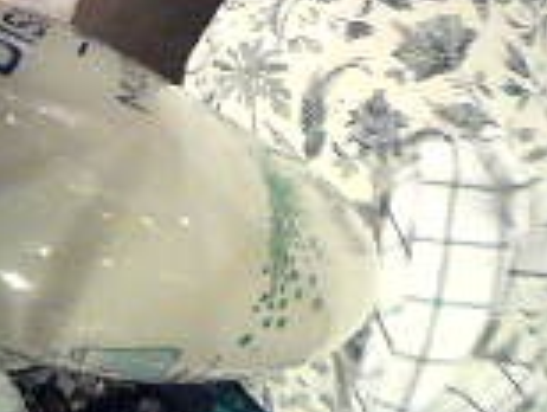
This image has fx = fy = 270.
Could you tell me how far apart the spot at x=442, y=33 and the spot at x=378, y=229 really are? 26.0 cm.
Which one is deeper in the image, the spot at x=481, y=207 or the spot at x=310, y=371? The spot at x=310, y=371.
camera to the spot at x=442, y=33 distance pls 26.2 cm.
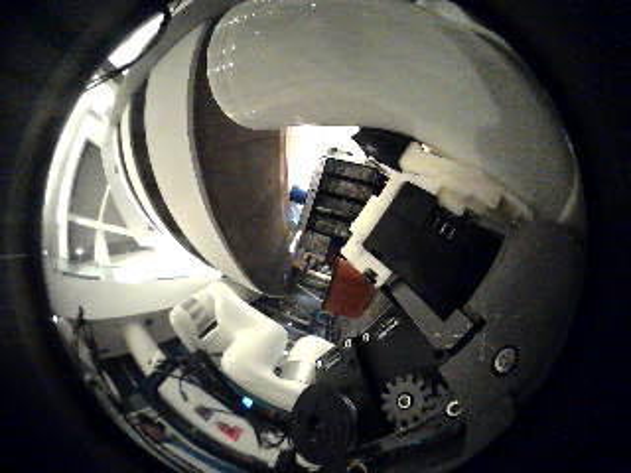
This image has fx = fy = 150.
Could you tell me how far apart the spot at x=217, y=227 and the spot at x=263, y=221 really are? 109.4 cm.
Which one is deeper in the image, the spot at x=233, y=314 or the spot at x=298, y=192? The spot at x=298, y=192.
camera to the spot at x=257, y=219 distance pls 257.8 cm.
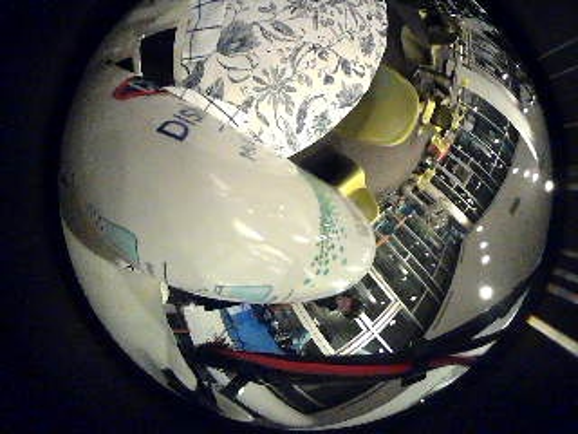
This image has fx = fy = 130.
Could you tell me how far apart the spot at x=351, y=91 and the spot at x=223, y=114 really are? 37.1 cm.
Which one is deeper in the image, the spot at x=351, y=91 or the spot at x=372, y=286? The spot at x=372, y=286.
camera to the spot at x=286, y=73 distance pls 25.7 cm.
